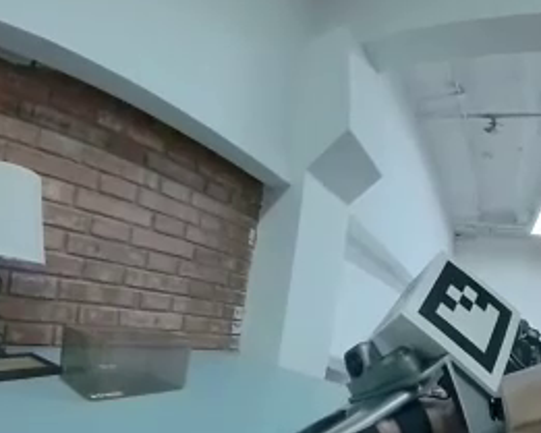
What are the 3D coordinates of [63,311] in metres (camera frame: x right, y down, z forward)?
(-0.507, 0.208, 0.640)

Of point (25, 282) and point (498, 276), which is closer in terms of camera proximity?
point (25, 282)

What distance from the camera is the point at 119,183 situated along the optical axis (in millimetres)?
820

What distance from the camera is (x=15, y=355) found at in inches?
16.96

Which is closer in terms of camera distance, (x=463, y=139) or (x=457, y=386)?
(x=457, y=386)

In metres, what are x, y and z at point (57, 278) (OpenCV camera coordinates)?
(-0.513, 0.123, 0.643)

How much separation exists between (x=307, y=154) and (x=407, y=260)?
1945 mm

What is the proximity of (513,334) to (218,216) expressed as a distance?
1029mm

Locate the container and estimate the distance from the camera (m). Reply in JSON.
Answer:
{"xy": [123, 365], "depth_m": 0.404}

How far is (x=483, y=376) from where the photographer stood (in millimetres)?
125

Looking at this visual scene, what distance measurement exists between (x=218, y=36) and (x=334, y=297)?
3.648ft

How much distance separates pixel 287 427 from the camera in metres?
0.417

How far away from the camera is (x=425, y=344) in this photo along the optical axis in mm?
145

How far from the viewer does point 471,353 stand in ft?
0.439

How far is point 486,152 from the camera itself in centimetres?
361.2

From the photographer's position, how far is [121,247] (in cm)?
79.9

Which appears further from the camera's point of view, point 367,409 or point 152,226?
point 152,226

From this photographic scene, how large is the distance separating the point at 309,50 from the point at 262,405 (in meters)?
1.437
